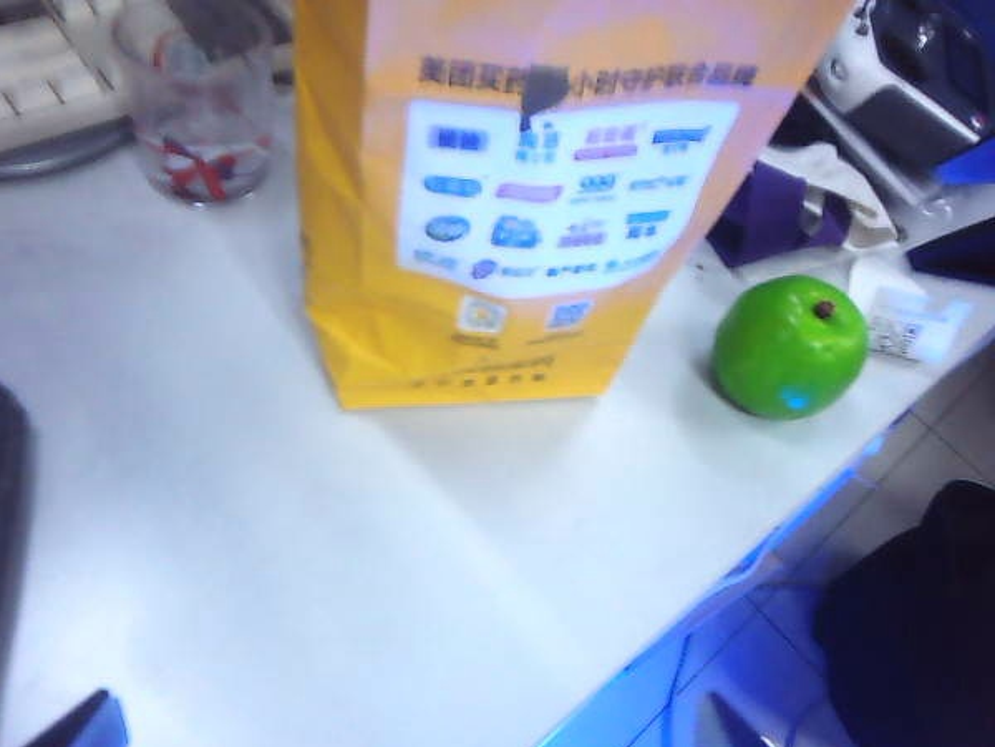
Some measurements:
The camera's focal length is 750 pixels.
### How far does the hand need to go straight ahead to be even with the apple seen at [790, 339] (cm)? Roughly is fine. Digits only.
30

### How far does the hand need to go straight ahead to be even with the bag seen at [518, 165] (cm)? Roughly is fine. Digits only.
20

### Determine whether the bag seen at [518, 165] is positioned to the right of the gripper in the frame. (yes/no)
Yes.

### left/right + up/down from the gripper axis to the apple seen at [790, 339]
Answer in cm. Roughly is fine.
17 to the right, then 9 down

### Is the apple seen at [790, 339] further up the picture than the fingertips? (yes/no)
Yes.

